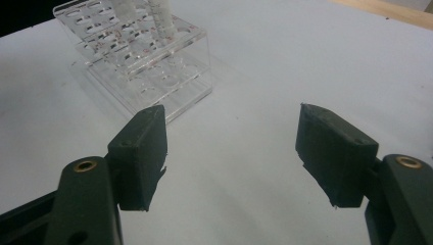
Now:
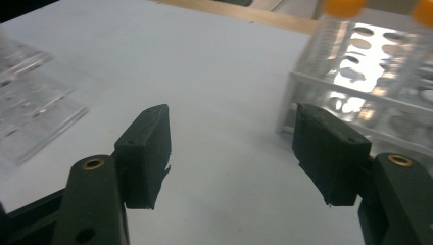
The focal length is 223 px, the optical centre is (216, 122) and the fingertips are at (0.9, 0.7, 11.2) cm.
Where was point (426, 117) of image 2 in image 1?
out of view
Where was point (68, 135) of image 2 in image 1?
[195, 114]
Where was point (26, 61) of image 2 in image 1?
[183, 36]
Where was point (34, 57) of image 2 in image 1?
[190, 32]
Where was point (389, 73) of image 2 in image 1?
out of view
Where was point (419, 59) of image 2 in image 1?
out of view
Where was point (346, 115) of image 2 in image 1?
out of view
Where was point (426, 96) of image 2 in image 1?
out of view
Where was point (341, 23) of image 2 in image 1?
out of view
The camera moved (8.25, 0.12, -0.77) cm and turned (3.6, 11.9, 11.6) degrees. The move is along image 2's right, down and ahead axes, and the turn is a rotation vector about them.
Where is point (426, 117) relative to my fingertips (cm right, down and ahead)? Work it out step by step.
In image 1: out of view, so can't triangulate
Depth ~ 13.8 cm
Right of the camera = (x - centre x) * depth / focal length = (426 - 216) * 13.8 / 223 = 13.0 cm
Down from the camera = (y - centre y) * depth / focal length = (117 - 122) * 13.8 / 223 = -0.3 cm
From the fingertips = (right, down, depth) - fingertips = (13.0, -0.3, 13.8) - (0.9, 0.7, 11.2) = (12.1, -1.0, 2.6) cm
Would the fingertips close on that exact spot? no
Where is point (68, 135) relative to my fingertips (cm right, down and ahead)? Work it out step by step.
In image 1: (195, 114)
Lens distortion: small
Corrected for the turn = (195, 114) rotated by (-3.6, -11.9, -11.6) degrees = (147, 137)
Disparity in x = 147 - 68 = 79 px
Pixels from centre = 147 - 216 = -69 px
Depth = (focal length * move right - pixels from centre * move ahead) / disparity = (223 * 8.25 - (-69) * (-0.77)) / 79 = (1839.75 - 53.13) / 79 = 1786.62 / 79 = 22.6 cm
Right of the camera = (x - centre x) * depth / focal length = (68 - 216) * 22.6 / 223 = -15.0 cm
Down from the camera = (y - centre y) * depth / focal length = (135 - 122) * 22.6 / 223 = 1.3 cm
From the fingertips = (right, down, depth) - fingertips = (-15.0, 1.3, 22.6) - (0.9, 0.7, 11.2) = (-15.9, 0.6, 11.4) cm
Would the fingertips close on that exact spot? no
